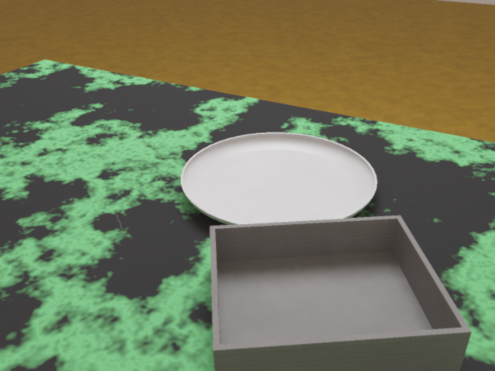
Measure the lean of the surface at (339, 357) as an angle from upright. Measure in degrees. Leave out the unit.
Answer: 0
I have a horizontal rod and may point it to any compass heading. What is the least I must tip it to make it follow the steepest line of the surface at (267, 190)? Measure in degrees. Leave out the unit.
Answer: 0
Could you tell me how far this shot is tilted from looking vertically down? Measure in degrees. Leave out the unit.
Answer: 59
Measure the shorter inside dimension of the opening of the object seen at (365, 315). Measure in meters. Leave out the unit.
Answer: 0.08
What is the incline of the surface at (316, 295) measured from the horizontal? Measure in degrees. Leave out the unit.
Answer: 0
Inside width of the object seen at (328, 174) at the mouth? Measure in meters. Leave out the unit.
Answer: 0.14
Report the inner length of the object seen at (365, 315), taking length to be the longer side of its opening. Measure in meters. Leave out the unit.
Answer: 0.11
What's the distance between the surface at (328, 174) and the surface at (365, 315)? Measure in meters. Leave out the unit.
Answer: 0.15
